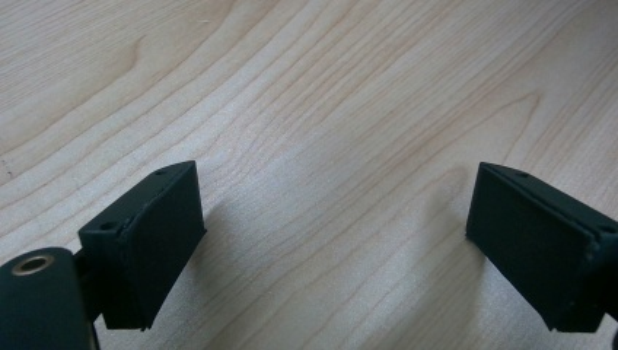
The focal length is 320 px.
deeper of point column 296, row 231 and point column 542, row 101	point column 542, row 101
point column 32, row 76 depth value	12.8 centimeters
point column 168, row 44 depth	13.5 centimeters
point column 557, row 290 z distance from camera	6.2 centimeters
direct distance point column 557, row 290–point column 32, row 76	18.5 centimeters
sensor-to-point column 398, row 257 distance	9.8 centimeters
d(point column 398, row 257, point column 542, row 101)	8.8 centimeters
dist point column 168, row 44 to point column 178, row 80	2.2 centimeters
